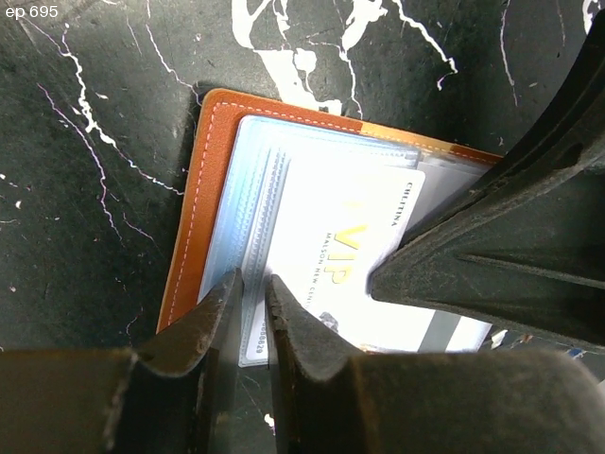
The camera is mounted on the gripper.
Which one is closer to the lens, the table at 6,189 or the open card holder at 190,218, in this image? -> the table
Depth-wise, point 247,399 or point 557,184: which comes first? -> point 557,184
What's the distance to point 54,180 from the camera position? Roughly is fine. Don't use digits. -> one hundred sixteen millimetres
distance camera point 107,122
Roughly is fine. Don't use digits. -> one hundred sixteen millimetres
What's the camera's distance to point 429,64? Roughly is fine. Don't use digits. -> one hundred fifty-eight millimetres
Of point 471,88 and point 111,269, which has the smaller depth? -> point 111,269
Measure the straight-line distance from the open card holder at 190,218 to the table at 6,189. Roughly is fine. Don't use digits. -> fifty-six millimetres
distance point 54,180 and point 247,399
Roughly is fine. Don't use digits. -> one hundred twenty-eight millimetres
